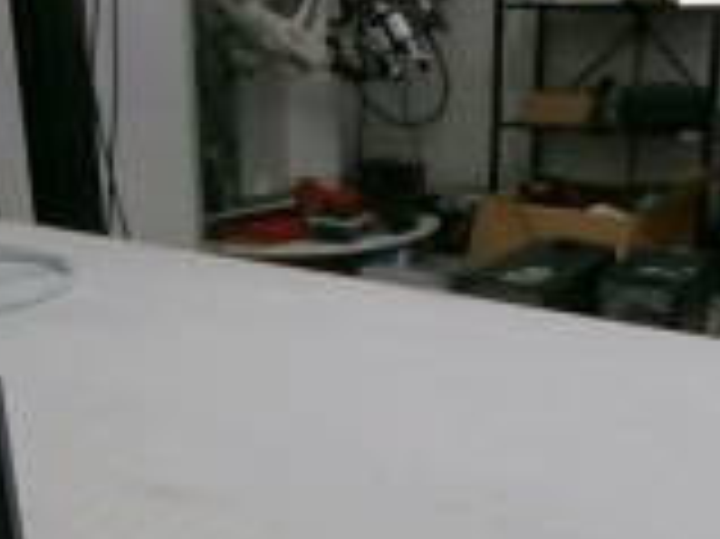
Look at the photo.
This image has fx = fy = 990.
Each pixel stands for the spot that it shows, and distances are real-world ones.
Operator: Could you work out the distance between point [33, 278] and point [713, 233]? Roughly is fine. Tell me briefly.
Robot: Roughly 2.5 m in a straight line.
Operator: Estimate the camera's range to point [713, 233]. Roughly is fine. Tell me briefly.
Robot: Close to 2.8 m.
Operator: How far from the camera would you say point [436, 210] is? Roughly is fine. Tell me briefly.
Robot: 3.2 m or so.
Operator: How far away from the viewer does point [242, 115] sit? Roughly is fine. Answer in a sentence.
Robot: The depth is 3.1 m.
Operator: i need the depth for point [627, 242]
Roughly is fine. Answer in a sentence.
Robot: The camera is 2.5 m from point [627, 242].
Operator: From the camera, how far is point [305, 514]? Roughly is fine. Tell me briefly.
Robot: Roughly 0.3 m from the viewpoint.
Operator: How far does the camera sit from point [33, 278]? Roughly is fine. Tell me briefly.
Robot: Somewhere near 0.6 m.
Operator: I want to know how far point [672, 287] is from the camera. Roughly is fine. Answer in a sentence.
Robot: The camera is 1.7 m from point [672, 287].
